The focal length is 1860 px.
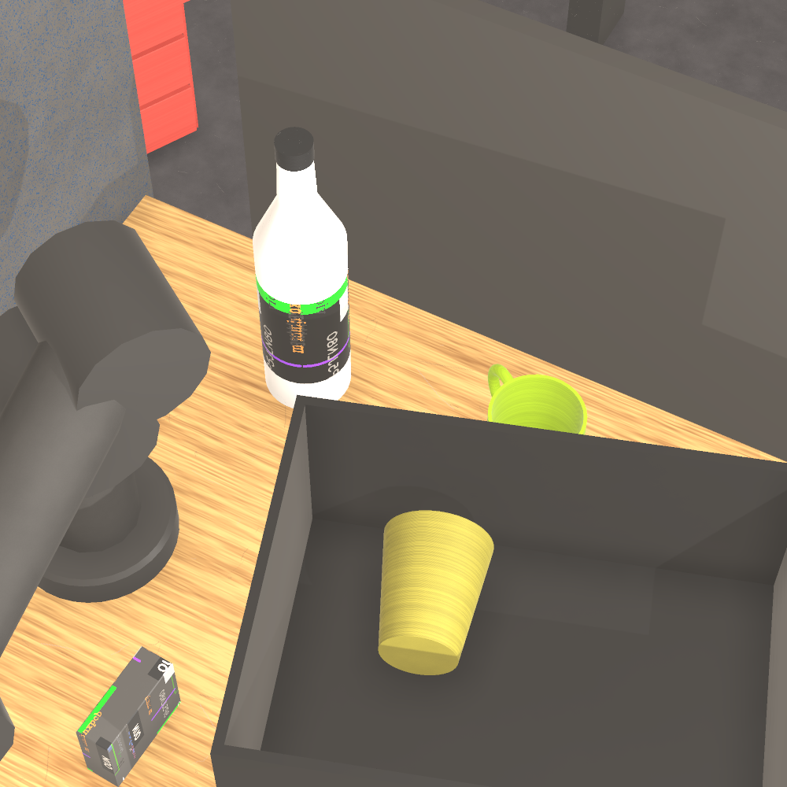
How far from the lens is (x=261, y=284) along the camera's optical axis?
4.932ft

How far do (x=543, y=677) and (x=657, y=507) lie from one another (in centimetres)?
16.3

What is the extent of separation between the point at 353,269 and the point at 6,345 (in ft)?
2.434

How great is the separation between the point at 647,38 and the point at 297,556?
172.1 centimetres

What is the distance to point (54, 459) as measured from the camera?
130.8 cm

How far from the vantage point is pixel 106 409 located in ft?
4.337

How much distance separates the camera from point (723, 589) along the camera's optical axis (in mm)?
1515

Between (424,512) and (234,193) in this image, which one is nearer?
(424,512)

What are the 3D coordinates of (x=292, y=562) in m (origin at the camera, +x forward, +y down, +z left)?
(1.467, 0.133, 0.080)

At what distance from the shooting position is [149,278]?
132.7 cm

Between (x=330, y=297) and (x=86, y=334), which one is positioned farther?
(x=330, y=297)

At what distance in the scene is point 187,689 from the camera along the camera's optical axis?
4.808 feet

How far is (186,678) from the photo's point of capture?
1471 millimetres

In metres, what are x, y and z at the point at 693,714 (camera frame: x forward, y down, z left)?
(1.451, 0.251, -0.235)

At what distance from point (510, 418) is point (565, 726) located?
27.9cm

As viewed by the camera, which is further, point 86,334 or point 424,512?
point 424,512

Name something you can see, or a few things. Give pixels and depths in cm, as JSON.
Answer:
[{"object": "cup", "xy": [430, 589], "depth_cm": 142.2}, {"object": "box", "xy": [129, 716], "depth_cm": 137.8}]

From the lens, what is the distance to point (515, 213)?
1846mm
